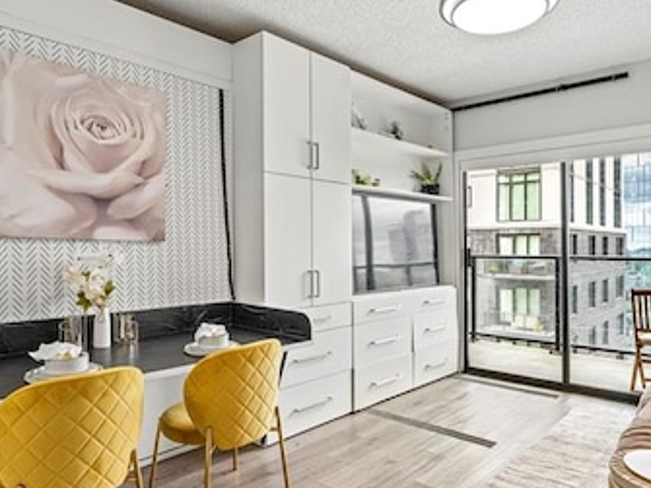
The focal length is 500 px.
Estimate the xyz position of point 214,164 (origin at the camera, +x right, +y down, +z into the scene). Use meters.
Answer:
(-0.71, -0.51, 3.24)

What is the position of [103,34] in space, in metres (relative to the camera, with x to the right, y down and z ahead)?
(-1.17, -1.11, 2.71)

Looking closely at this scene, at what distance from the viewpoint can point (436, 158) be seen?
16.0ft

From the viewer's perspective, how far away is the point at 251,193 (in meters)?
3.20

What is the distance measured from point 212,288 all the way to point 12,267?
112 centimetres

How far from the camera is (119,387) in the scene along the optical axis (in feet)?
5.58

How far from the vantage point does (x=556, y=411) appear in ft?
11.9

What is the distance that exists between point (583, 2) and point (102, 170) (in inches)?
111

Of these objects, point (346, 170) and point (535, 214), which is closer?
point (346, 170)

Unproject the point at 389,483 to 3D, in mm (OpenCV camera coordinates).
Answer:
(331, 1229, 2578)

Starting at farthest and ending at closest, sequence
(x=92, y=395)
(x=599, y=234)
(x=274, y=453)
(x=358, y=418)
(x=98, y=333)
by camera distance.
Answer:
1. (x=599, y=234)
2. (x=358, y=418)
3. (x=274, y=453)
4. (x=98, y=333)
5. (x=92, y=395)

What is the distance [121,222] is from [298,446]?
1667 millimetres

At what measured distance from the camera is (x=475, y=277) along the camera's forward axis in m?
4.85

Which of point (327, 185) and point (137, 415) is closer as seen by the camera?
point (137, 415)

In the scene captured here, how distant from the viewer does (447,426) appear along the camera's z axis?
3341mm

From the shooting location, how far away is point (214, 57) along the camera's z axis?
3224 millimetres

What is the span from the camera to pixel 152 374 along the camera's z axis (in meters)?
2.01

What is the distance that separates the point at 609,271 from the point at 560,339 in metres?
0.70

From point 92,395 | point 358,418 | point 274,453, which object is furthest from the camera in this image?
point 358,418

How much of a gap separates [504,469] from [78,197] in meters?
2.64

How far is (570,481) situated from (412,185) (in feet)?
9.40

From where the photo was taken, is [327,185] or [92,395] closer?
[92,395]

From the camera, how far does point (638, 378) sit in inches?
158
